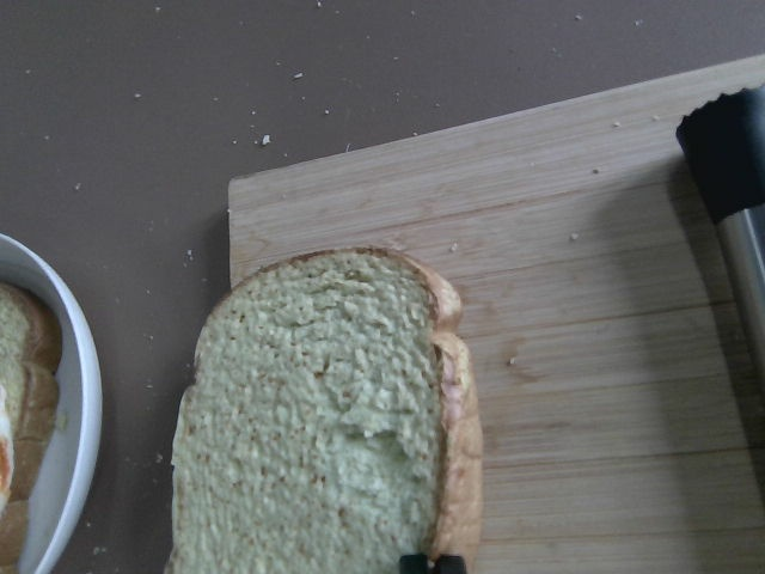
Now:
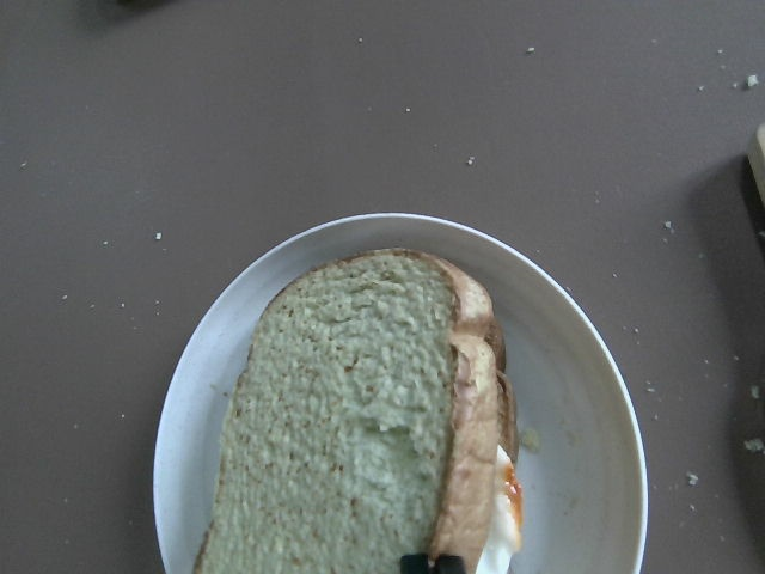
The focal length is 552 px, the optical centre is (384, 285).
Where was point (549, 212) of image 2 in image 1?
[120, 235]
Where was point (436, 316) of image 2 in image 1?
moved
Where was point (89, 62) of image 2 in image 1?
out of view
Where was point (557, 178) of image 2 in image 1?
[131, 208]
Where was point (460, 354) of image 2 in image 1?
moved
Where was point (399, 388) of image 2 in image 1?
moved
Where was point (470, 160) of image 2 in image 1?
[78, 187]
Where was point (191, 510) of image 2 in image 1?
out of view
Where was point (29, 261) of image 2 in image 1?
out of view
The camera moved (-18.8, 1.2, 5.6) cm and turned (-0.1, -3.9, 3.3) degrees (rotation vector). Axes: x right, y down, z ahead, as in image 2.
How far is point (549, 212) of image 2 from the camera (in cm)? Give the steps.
Same point in image 1: (120, 235)
Lens distortion: small
Corrected for the turn = (120, 235) rotated by (0.1, 3.9, -3.3) degrees = (162, 249)
Parallax in x = 162 - 549 = -387 px
Pixels from centre = 162 - 384 = -222 px
Depth = (focal length * move right - pixels from centre * move ahead) / parallax = (552 * (-18.8) - (-222) * 5.6) / (-387) = (-10377.6 - (-1243.2)) / (-387) = -9134.4 / (-387) = 23.6 cm
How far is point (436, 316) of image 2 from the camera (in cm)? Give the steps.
Same point in image 1: it moved, so can't triangulate
Depth ≈ 16.5 cm
